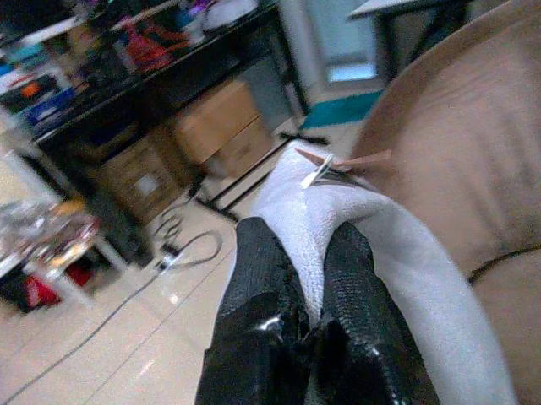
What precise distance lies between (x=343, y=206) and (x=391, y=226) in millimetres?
35

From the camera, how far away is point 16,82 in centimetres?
146.7

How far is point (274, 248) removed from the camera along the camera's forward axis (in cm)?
7.2

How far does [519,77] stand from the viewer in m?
0.483

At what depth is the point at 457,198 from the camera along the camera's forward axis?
0.498m

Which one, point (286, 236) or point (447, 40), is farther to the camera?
point (447, 40)

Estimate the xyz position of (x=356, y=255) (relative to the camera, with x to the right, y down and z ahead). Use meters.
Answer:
(0.018, 0.012, 0.072)

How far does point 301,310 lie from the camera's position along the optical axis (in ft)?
0.204

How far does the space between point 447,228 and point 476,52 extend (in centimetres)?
25.9

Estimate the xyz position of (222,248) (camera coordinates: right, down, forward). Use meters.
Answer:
(-0.198, 0.201, 1.418)

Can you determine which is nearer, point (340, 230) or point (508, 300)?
point (340, 230)

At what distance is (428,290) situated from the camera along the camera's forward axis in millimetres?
113

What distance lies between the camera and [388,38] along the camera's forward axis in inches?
33.65

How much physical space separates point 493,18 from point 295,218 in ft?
2.022

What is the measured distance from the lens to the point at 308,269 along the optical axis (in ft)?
0.221

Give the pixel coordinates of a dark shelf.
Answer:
(168, 77)

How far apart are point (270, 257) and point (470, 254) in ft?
1.836

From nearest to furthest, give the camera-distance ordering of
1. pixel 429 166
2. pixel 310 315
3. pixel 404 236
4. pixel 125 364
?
1. pixel 310 315
2. pixel 404 236
3. pixel 429 166
4. pixel 125 364
